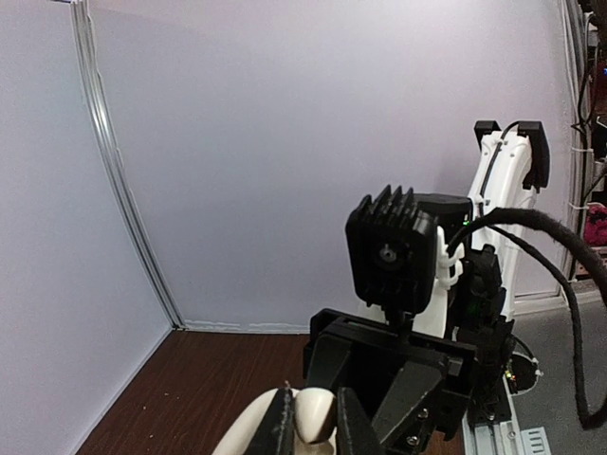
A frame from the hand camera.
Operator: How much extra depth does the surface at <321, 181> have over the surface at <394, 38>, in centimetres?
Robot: 14.0 centimetres
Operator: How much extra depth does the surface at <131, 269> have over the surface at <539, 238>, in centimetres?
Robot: 19.6 centimetres
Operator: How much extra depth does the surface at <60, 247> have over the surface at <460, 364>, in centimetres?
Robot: 39.7 centimetres
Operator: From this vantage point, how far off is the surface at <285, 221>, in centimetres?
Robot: 65.9 centimetres
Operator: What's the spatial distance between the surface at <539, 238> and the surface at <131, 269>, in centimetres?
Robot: 96.2 centimetres
